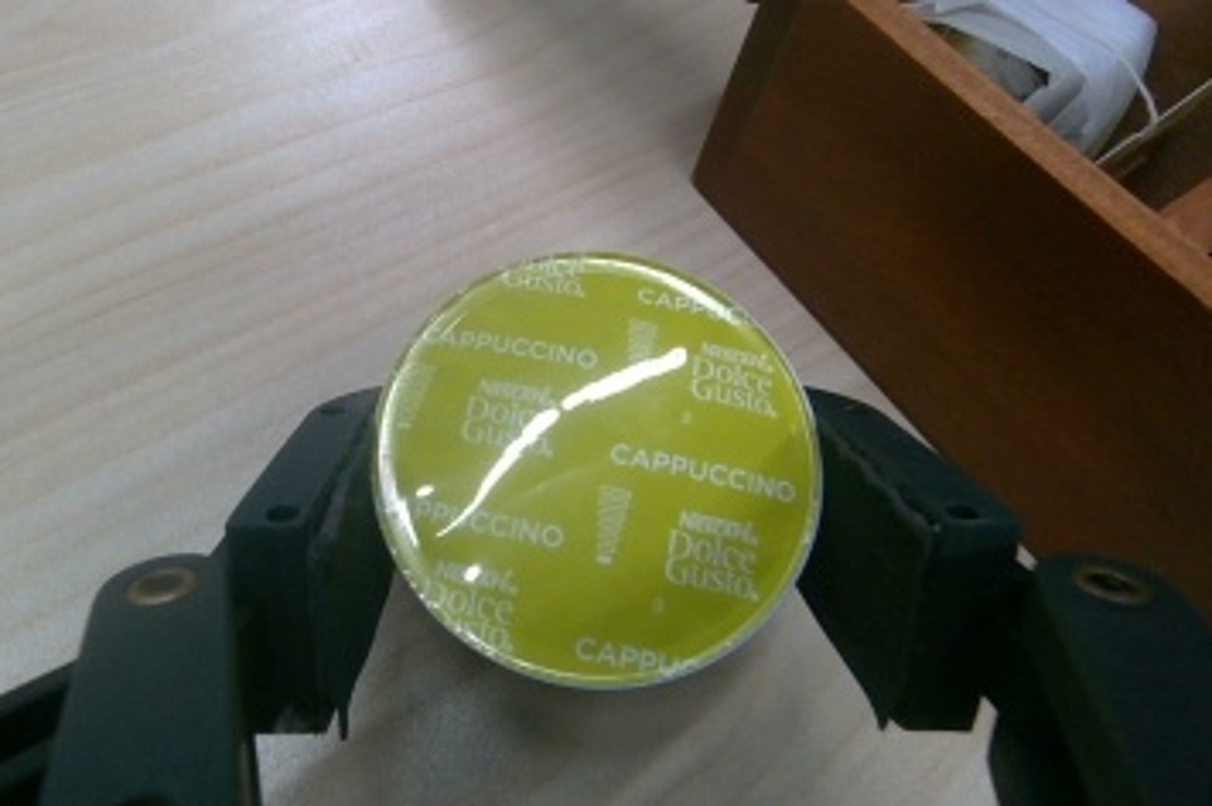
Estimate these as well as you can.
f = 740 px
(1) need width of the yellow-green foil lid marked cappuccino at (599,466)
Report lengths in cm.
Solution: Somewhere near 4.7cm.
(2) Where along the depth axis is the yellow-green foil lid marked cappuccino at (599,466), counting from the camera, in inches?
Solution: That's 3.1in.
